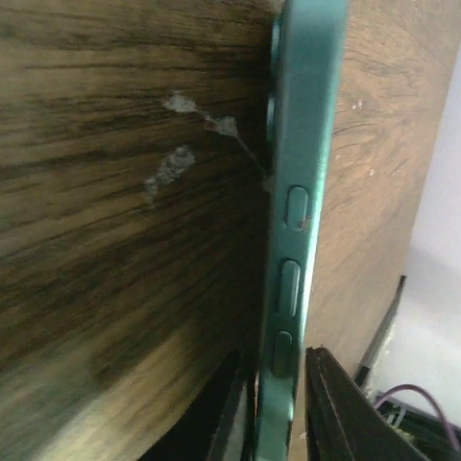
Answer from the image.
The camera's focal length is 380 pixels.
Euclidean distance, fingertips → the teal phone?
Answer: roughly 7.6 centimeters
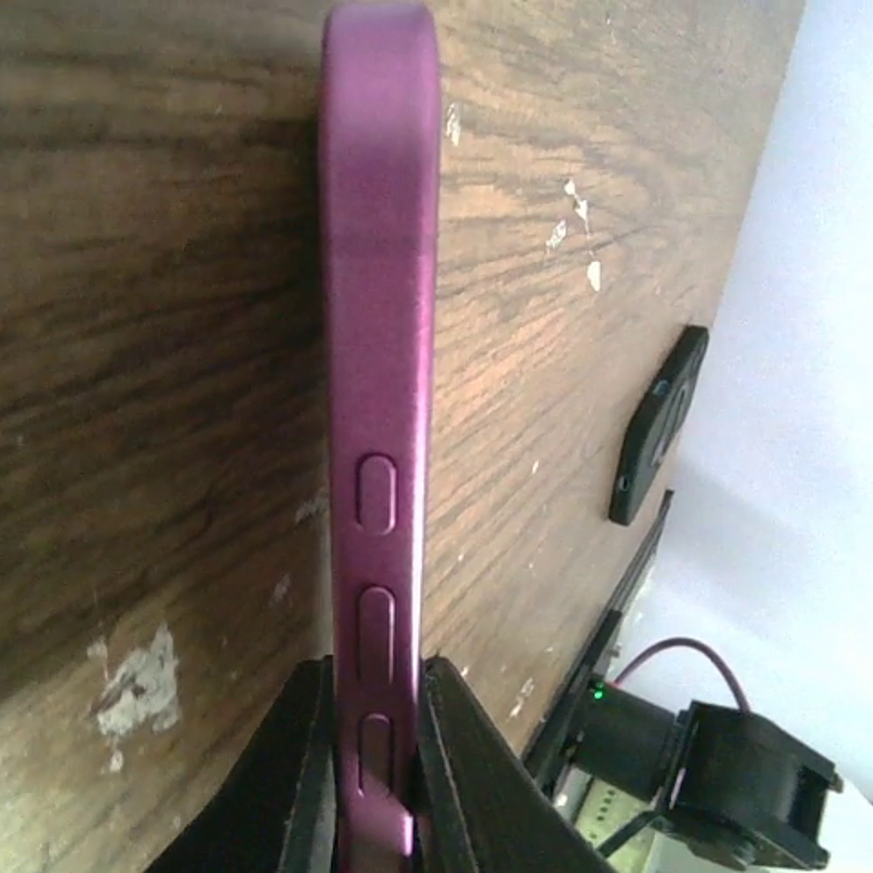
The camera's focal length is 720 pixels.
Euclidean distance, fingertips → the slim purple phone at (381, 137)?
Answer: roughly 7.0 centimeters
